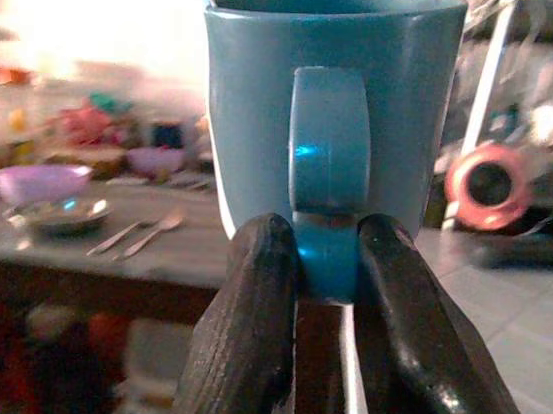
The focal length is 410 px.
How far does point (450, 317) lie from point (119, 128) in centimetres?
116.9

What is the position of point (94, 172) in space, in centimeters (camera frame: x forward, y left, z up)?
(94.8, 42.1, 8.0)

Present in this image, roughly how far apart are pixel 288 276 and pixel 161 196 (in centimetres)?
82.8

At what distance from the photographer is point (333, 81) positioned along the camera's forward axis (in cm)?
8.6

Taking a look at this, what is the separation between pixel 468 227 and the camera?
0.730m

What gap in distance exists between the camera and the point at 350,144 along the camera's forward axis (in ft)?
0.251

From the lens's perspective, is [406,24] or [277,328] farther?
[406,24]

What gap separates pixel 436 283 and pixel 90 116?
113.8 centimetres

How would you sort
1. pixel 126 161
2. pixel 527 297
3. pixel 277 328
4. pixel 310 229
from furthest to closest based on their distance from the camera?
1. pixel 126 161
2. pixel 527 297
3. pixel 310 229
4. pixel 277 328

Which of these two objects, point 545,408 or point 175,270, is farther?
point 175,270

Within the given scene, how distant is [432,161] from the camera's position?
0.124m

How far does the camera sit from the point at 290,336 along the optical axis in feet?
0.203

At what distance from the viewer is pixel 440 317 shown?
0.061 metres

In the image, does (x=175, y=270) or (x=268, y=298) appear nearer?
(x=268, y=298)

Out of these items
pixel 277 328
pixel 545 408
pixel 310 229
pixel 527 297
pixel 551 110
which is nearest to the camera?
pixel 277 328

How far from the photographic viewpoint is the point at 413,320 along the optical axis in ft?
0.199

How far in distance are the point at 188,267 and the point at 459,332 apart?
0.504 metres

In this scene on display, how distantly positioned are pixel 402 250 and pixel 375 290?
11 millimetres

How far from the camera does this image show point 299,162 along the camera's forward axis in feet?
0.255

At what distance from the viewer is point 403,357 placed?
0.058 m

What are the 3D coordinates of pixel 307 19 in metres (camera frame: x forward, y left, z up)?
(0.086, -0.007, 0.040)

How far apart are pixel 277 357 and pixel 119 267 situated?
52.0 cm

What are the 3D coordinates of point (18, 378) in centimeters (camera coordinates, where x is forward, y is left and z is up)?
(87.6, 55.2, -36.8)
